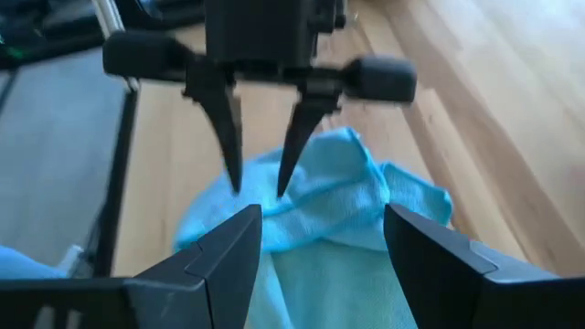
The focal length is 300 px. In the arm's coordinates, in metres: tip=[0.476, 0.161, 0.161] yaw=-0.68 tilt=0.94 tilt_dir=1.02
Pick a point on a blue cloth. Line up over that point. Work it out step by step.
Blue cloth: pixel (327, 287)
Going straight down, the gripper lands at: (343, 291)
Gap right in the picture ≈ -0.013 m
Gap up in the picture ≈ 0.004 m
Picture right, in the arm's axes = (cos(yaw), sin(yaw)) = (cos(-0.68), sin(-0.68)) = (0.778, -0.629)
Picture up, in the arm's axes = (-sin(yaw), cos(yaw)) = (0.629, 0.778)
Move = gap right · picture right + gap up · picture up = -0.013 · (0.778, -0.629) + 0.004 · (0.629, 0.778) = (-0.008, 0.011) m
New position = tip + move = (0.476, 0.161) + (-0.008, 0.011) = (0.468, 0.172) m
Length of the move = √((-0.008)² + 0.011²) = 0.014 m
Lined up already (within 0.02 m)? 0.014 < 0.02, so yes
